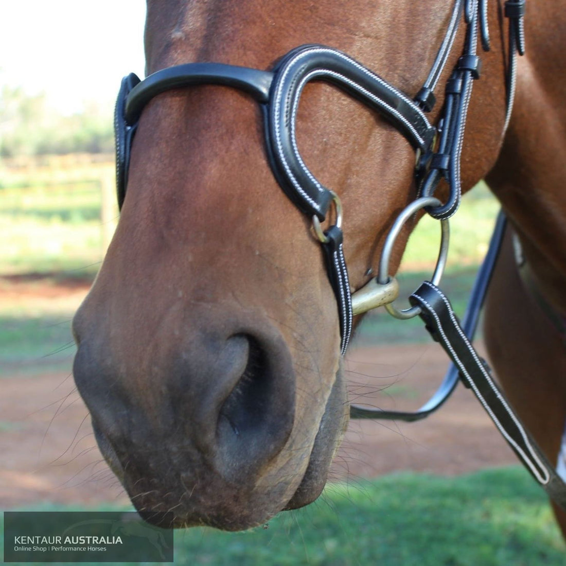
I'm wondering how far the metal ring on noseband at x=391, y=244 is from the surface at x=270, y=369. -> 122 mm.
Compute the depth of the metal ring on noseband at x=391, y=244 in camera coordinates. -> 641 mm.
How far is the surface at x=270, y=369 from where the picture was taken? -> 575 mm.
